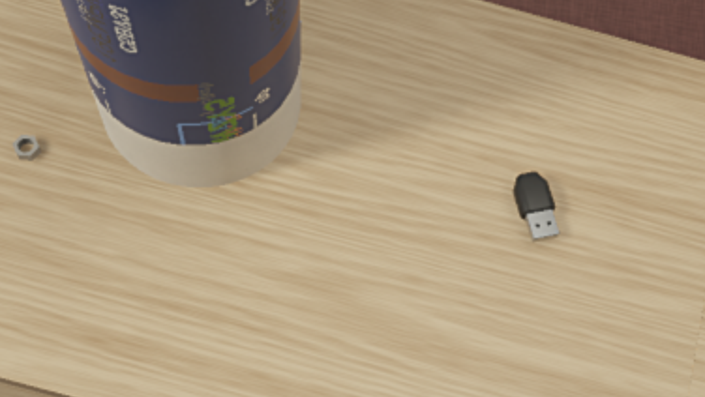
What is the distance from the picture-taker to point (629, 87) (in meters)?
0.535

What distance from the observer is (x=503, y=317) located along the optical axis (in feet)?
1.594

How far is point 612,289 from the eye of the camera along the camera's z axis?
1.618ft

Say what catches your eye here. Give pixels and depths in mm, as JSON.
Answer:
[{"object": "plug", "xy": [535, 205], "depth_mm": 497}]

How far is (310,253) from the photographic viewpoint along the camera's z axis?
0.494m

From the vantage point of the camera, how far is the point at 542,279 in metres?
0.494

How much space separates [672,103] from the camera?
53.2 centimetres

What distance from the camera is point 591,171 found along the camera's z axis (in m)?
0.516
